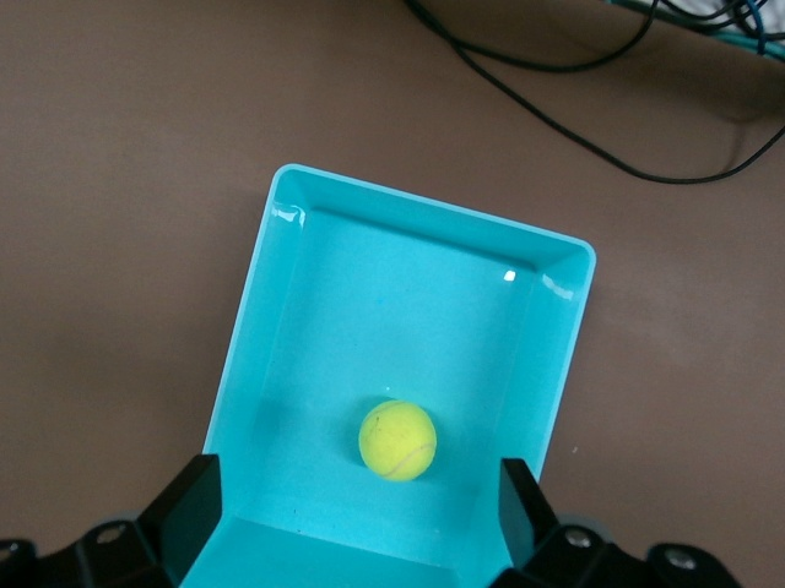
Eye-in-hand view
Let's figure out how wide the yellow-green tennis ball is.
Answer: 6 centimeters
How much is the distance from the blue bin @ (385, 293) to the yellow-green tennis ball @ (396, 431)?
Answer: 13 centimeters
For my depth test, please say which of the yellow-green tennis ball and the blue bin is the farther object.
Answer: the blue bin
